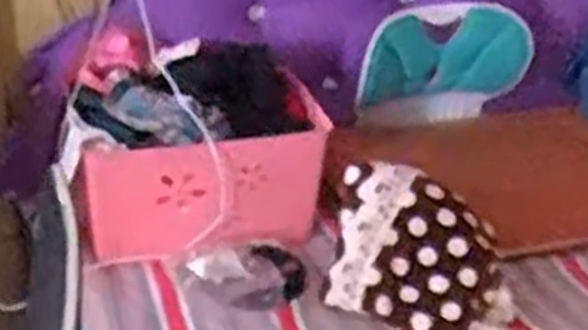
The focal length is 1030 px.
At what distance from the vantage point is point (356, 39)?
1957 mm

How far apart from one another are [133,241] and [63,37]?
16.53 inches

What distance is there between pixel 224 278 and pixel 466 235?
361 mm

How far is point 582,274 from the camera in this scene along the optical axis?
5.338 feet

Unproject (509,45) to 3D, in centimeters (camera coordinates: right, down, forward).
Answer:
(39.4, -22.0, 192.9)

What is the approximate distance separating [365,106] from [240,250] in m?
0.432

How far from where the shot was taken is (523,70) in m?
1.972

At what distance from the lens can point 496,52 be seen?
192.5cm

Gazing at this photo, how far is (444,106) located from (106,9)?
659 mm

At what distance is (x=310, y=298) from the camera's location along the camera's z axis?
154.8 cm

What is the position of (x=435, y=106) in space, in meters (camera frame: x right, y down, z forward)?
(0.262, -0.110, 1.952)

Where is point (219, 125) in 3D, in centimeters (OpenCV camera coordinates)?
(-11.7, -6.2, 161.2)

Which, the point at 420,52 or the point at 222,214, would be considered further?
the point at 420,52

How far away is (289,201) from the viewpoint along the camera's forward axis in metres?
1.679

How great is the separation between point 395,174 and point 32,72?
0.708 meters

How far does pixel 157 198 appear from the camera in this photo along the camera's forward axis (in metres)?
1.588

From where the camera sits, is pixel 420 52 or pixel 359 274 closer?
pixel 359 274

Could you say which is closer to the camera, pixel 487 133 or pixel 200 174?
pixel 200 174

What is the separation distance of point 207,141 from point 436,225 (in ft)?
1.194

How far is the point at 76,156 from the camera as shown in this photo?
1.543 metres

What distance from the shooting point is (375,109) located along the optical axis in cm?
192.2
